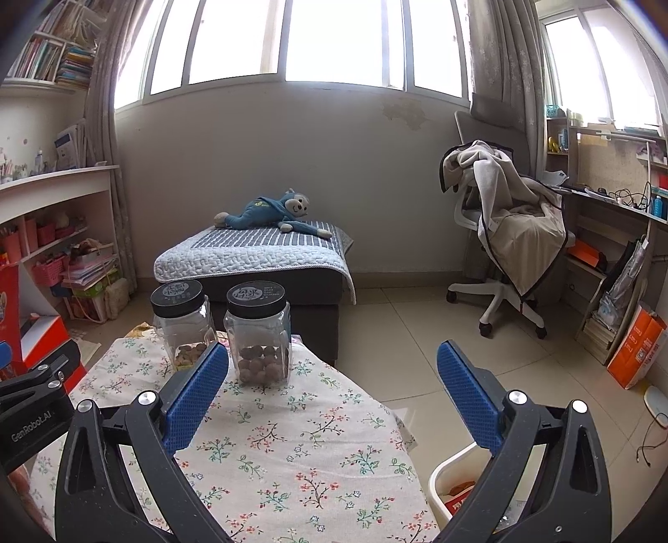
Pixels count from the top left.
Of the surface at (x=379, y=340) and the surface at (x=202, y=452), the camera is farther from the surface at (x=379, y=340).
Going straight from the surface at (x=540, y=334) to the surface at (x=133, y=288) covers 210 cm.
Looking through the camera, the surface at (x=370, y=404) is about 37 cm away.
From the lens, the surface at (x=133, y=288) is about 112 cm away.
